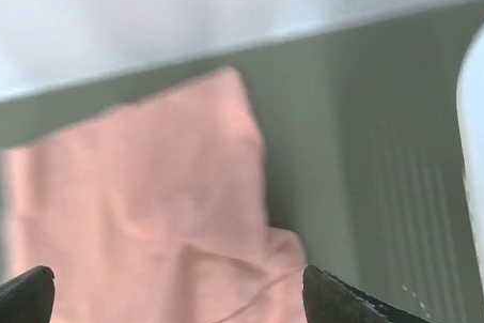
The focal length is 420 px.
> Would the gripper have to move left or right to meet the sleeve seen at (156, 237)?
left
> Along the direction of approach, how far does the sleeve seen at (156, 237) lie ahead of the tips?
about 7.7 cm
